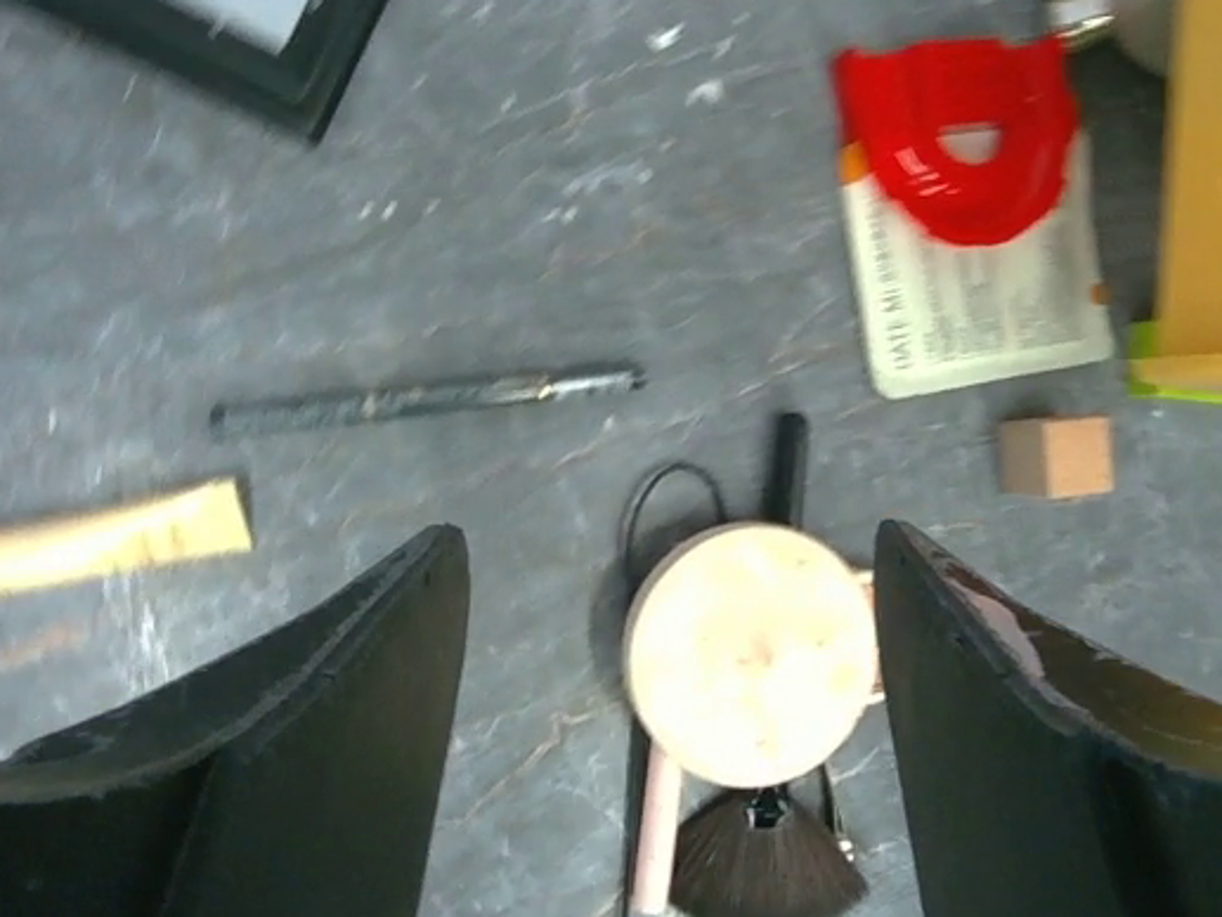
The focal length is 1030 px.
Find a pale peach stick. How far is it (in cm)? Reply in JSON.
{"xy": [658, 840], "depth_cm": 35.6}
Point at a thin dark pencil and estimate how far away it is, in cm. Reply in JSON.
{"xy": [419, 400], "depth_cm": 33.6}
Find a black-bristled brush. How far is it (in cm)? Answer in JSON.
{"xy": [762, 868], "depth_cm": 36.7}
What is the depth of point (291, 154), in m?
0.33
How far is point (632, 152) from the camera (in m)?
0.37
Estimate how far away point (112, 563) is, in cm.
30.2
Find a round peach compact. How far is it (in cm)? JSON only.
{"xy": [750, 651], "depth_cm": 34.7}
